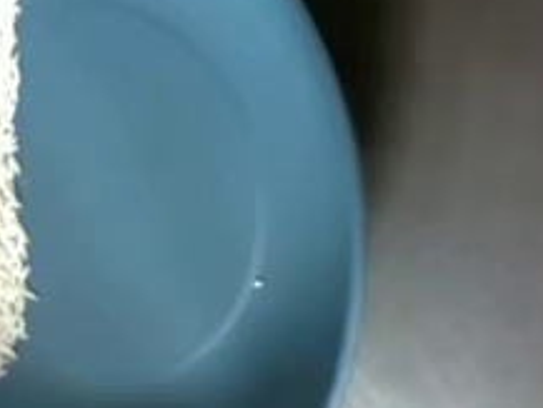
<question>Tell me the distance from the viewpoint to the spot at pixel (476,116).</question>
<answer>22.9 cm.</answer>
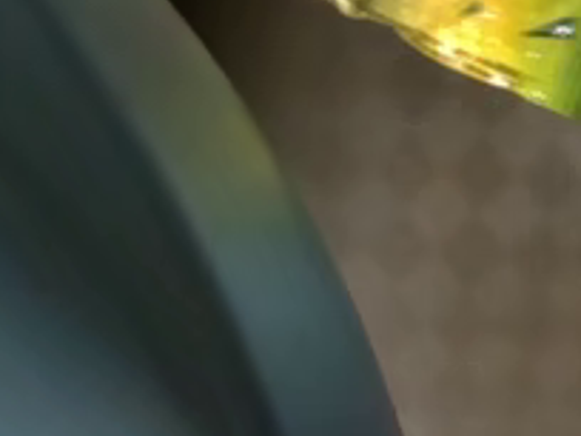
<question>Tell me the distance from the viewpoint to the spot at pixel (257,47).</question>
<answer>19.1 cm.</answer>
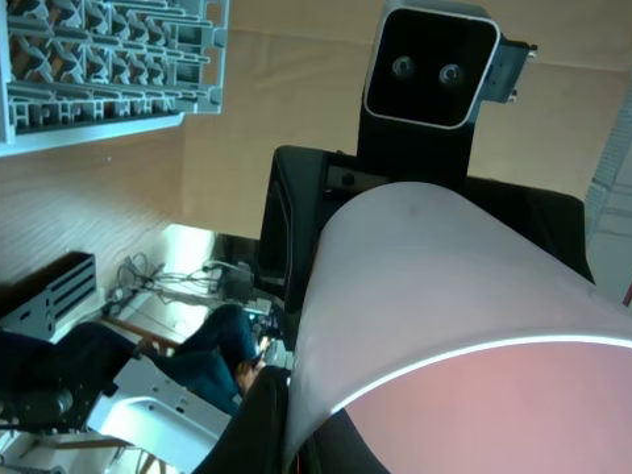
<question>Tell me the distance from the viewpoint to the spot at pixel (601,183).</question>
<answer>298.1 cm.</answer>
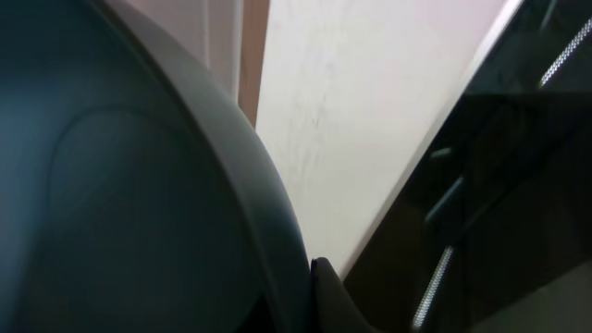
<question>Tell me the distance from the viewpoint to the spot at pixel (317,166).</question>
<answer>72.1 cm.</answer>
